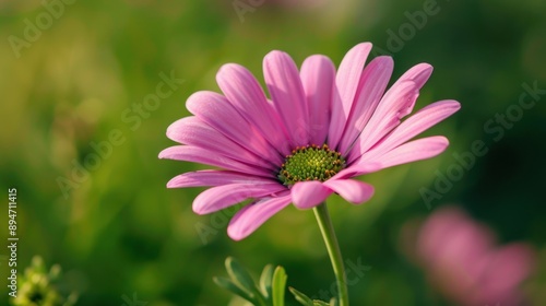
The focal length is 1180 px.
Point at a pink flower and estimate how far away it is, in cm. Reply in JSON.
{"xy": [301, 134], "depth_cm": 25.9}
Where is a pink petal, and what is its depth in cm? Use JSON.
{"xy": [211, 160], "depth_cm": 23.3}
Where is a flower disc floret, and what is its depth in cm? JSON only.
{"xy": [310, 164], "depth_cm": 25.7}
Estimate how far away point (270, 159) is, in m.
0.25
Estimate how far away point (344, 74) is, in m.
0.24
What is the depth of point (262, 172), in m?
0.25
